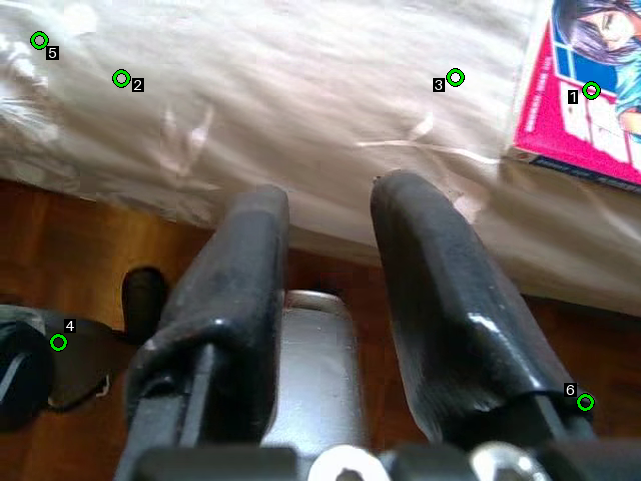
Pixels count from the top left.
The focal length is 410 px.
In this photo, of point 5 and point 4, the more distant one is point 4.
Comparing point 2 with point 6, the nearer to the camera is point 6.
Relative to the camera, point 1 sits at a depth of 27.7 cm.
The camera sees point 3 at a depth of 26.9 cm.
